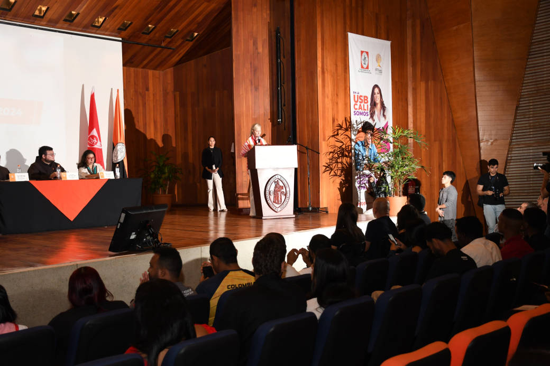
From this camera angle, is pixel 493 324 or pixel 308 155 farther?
pixel 308 155

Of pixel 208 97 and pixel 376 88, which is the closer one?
pixel 376 88

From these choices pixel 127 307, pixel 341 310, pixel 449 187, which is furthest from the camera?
pixel 449 187

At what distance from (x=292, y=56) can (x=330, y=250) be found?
6.30 metres

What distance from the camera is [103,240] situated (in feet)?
15.4

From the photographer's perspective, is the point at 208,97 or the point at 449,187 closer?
the point at 449,187

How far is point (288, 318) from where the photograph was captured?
166 centimetres

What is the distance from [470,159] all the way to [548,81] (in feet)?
6.02

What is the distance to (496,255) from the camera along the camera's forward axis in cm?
325

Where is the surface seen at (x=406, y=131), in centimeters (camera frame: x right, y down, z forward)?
(229, -90, 785)

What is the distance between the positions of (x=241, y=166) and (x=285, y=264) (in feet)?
17.0

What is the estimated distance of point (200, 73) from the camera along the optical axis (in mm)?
10266

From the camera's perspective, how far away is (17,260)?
3.48 meters

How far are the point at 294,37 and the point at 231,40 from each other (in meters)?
1.12

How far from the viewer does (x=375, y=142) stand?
26.4ft

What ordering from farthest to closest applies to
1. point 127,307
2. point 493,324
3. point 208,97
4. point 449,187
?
point 208,97 > point 449,187 > point 127,307 > point 493,324

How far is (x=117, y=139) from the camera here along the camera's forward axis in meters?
8.48

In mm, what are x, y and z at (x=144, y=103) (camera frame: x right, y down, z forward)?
(-2960, -1801, 10266)

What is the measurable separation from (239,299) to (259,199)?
174 inches

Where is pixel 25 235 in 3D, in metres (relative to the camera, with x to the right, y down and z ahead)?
(-2.81, 0.59, 5.08)

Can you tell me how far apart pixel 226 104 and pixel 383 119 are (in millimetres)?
3480

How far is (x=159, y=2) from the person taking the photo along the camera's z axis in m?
8.21

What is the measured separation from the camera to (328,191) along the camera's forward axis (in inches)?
303
